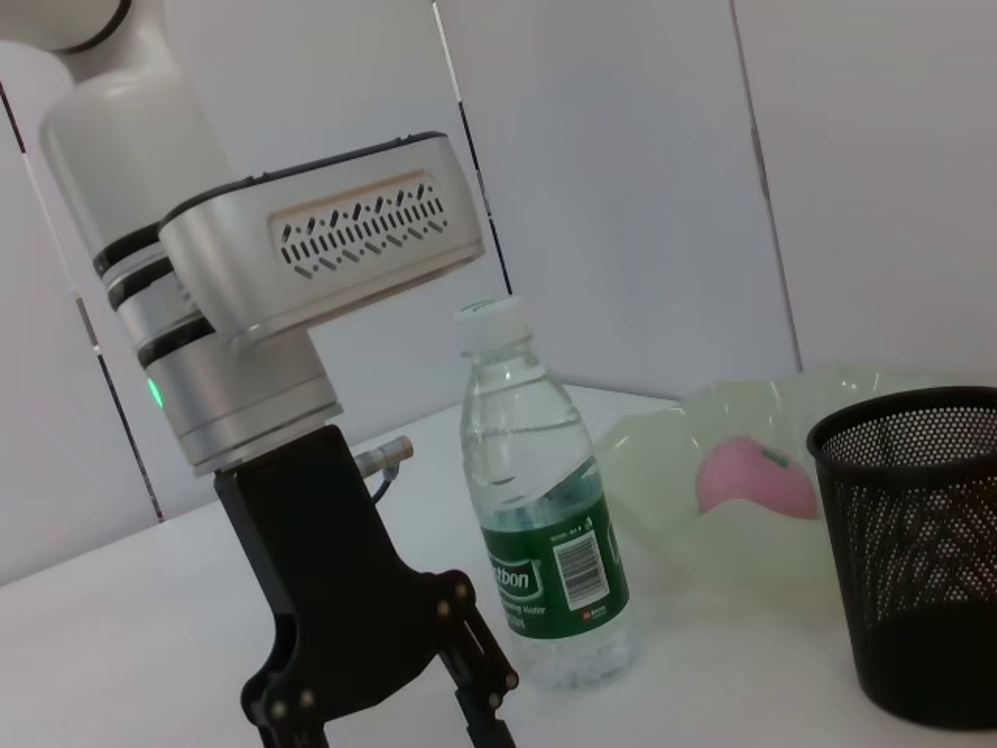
Along its longest axis, how long is the bottle?
[A] 17.9 cm [B] 136.5 cm [C] 35.2 cm [D] 69.3 cm
Answer:
A
Is the bottle more than 2 cm in width?
[A] No [B] Yes
Answer:
B
Give me the range from the camera to the bottle.
[A] 86.6 cm [B] 41.4 cm [C] 181.1 cm [D] 378.8 cm
Answer:
B
